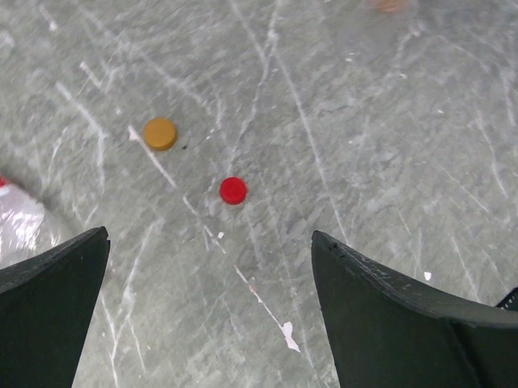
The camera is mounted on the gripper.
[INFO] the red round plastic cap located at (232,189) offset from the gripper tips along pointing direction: 182 mm
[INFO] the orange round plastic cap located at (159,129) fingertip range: 297 mm
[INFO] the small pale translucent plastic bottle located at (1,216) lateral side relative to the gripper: Left
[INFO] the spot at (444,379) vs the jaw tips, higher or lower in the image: Lower
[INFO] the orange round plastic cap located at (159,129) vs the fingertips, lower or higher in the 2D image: Higher
